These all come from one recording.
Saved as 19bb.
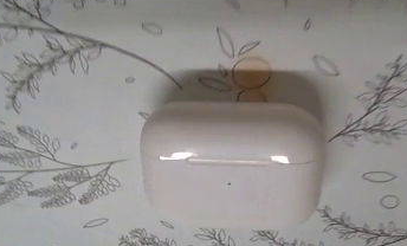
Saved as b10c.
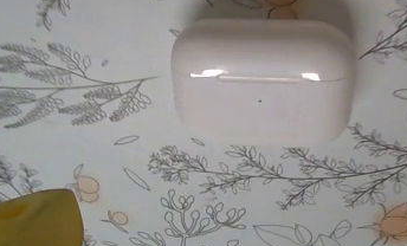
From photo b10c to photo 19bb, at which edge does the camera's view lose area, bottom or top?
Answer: bottom
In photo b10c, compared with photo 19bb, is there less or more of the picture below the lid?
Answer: more
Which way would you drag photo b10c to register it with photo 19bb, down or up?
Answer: down
